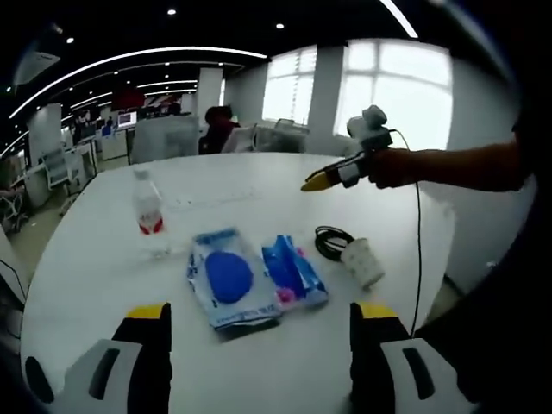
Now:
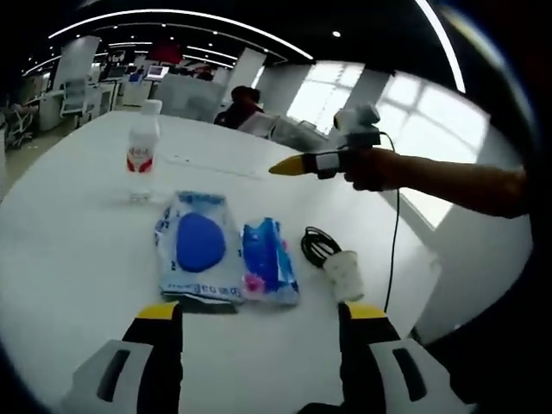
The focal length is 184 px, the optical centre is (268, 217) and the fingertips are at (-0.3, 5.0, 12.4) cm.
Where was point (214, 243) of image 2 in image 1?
[241, 272]
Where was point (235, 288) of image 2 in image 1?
[272, 305]
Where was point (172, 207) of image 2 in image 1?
[194, 253]
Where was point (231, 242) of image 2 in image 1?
[255, 267]
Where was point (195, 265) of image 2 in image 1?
[232, 296]
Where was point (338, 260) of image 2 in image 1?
[352, 250]
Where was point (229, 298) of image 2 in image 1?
[270, 315]
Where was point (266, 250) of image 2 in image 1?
[286, 265]
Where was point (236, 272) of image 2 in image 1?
[268, 291]
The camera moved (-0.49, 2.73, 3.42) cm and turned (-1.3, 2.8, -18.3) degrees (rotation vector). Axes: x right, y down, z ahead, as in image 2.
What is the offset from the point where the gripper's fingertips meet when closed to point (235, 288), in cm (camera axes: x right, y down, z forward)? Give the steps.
Same point in image 1: (272, 305)
Lens distortion: small
Without the rotation = (272, 305) rotated by (1.3, -2.8, 18.3) degrees = (236, 296)
Shift in y = 296 - 288 = 8 px, too small to triangulate
Estimated depth ≈ 22.4 cm
Right of the camera ≈ -4.2 cm
Down from the camera ≈ 9.2 cm
From the fingertips = (right, down, depth) - fingertips = (-4.2, 9.2, 22.4) - (-0.3, 5.0, 12.4) = (-3.9, 4.2, 10.0) cm
Would the fingertips close on that exact spot? no
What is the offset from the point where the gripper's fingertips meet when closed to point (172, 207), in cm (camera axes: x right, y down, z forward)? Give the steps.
Same point in image 1: (194, 253)
Lens distortion: too large to triangulate
Estimated depth ≈ 28.7 cm
Right of the camera ≈ -16.5 cm
Down from the camera ≈ -1.8 cm
From the fingertips = (right, down, depth) - fingertips = (-16.5, -1.8, 28.7) - (-0.3, 5.0, 12.4) = (-16.2, -6.8, 16.3) cm
Would the fingertips close on that exact spot? no
